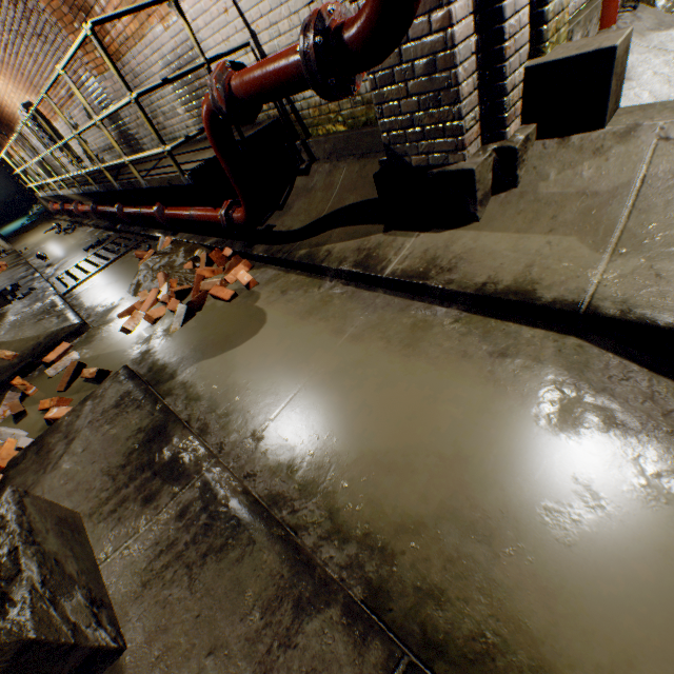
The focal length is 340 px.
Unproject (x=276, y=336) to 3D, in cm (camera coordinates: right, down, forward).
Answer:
(-48, 0, 268)

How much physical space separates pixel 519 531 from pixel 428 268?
1.65m

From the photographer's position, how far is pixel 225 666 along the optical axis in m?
1.17

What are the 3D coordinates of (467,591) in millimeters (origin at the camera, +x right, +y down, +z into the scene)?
(470, 919, 1218)

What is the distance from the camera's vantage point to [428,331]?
2.15 meters

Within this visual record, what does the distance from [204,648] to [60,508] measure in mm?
1099

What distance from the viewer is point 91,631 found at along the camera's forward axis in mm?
1217

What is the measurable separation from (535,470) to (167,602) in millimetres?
1615

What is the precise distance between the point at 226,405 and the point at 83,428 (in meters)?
1.10

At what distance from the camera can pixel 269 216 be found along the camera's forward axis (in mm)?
4148

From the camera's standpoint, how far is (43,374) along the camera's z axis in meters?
3.69

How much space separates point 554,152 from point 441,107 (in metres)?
0.85

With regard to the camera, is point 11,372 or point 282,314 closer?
point 282,314

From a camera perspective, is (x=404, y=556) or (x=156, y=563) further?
(x=156, y=563)

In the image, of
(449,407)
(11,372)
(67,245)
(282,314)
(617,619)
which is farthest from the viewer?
(67,245)

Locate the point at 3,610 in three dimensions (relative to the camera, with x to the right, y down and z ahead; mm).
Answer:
(-1119, 918, 1132)

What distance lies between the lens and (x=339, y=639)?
1.13 meters

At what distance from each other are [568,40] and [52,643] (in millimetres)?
4567

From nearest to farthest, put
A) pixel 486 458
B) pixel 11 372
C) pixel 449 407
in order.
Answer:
pixel 486 458 → pixel 449 407 → pixel 11 372

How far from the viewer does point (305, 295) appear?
9.69 ft

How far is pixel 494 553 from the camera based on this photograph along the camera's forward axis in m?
1.27

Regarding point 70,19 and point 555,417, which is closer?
point 555,417

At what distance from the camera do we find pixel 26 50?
692 centimetres
